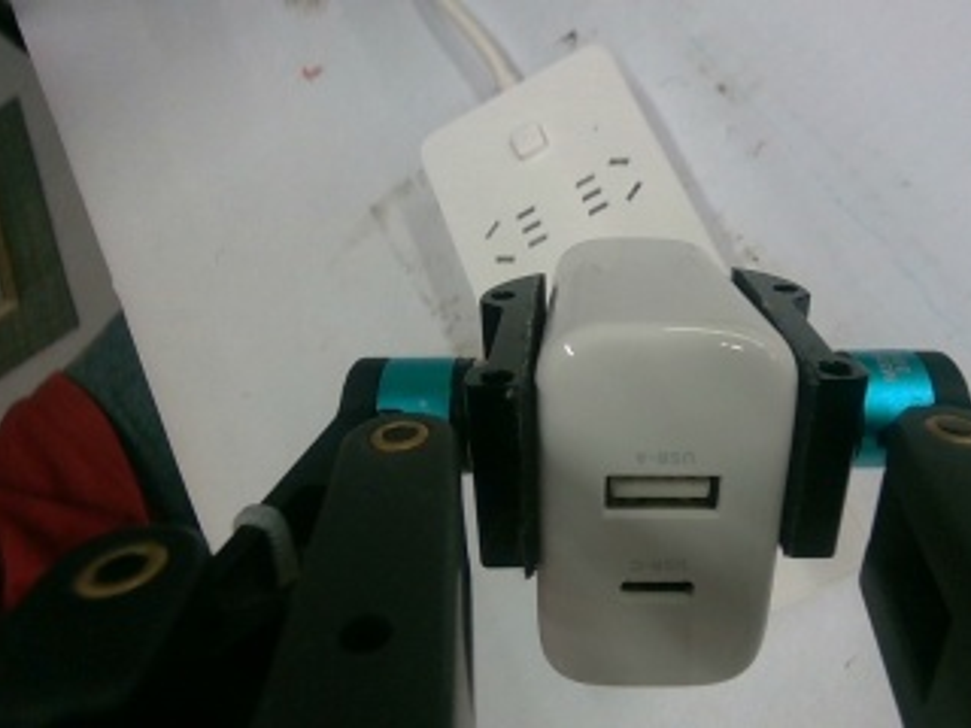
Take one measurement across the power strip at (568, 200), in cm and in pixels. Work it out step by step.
Real span ≈ 8.5 cm
Edge pixels: (463, 257), (663, 150)
Apparent span = √((663 − 463)² + (257 − 150)²) = 227 px
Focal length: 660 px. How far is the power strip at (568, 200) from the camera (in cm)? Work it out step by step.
Distance = focal length × real span ÷ apparent span = 660 × 8.5 ÷ 227 = 24.7 cm
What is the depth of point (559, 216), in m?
0.246
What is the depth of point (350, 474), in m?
0.069
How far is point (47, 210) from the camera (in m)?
1.390
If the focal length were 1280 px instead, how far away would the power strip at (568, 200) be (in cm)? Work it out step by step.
Distance = focal length × real span ÷ apparent span = 1280 × 8.5 ÷ 227 = 47.9 cm
